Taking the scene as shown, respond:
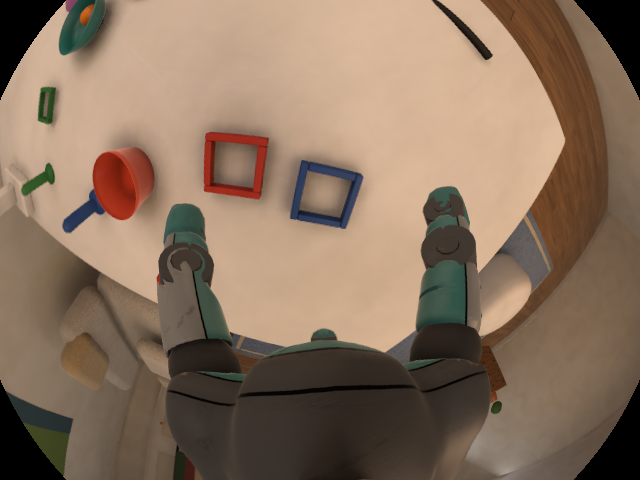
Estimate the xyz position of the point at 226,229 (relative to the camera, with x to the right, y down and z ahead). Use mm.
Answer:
(-133, -15, 278)

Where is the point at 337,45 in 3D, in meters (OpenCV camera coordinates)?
(0.019, -0.206, 0.155)

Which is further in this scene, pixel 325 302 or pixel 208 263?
pixel 325 302

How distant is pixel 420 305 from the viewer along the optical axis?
6.5 centimetres

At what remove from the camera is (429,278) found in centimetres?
6.7

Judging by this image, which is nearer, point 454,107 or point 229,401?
point 229,401

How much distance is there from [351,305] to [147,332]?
155.5cm

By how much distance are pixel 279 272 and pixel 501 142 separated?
16.21 inches

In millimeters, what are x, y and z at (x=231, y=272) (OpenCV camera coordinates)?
(-147, 54, 325)

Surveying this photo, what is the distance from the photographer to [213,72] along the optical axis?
0.526 feet

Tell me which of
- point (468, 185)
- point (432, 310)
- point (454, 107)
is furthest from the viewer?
point (468, 185)

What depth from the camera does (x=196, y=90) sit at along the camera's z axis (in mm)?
169

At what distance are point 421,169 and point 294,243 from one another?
0.202m

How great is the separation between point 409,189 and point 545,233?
247.0 centimetres

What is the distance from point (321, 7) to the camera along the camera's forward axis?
0.125 meters

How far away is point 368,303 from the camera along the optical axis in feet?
1.269

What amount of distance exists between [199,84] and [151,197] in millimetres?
176

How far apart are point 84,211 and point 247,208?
0.996 ft

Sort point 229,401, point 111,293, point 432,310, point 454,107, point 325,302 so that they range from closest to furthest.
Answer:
point 229,401, point 432,310, point 454,107, point 325,302, point 111,293

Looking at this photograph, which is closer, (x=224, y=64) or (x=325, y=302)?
(x=224, y=64)

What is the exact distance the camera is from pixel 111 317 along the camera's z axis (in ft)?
3.008

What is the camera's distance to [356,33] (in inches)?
5.73

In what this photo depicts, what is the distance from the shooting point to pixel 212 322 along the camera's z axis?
57 mm
